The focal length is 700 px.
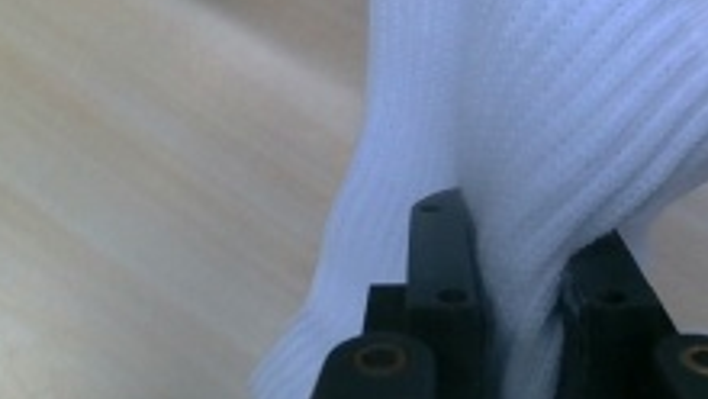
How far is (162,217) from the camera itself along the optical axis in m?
0.183

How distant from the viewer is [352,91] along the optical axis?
169 mm

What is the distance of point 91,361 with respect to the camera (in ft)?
0.622

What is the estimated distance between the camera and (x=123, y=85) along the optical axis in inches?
7.25

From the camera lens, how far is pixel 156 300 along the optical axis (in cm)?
18.5

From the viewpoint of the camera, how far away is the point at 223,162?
178mm

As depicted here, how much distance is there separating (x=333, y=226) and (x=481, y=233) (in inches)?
2.99

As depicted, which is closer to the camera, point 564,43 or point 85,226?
point 564,43

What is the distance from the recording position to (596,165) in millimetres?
86

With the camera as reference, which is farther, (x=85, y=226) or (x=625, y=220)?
(x=85, y=226)

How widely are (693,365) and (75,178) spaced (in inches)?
6.39

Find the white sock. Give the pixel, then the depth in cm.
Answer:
(564, 27), 8.8 cm

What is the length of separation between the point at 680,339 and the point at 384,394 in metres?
0.032

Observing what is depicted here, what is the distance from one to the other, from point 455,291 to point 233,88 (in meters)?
0.110

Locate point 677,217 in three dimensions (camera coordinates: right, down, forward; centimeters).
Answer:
(7.4, 0.4, 15.2)

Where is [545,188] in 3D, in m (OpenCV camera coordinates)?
(0.025, -0.001, 0.089)

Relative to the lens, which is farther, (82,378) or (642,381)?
(82,378)

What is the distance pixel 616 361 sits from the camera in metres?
0.075
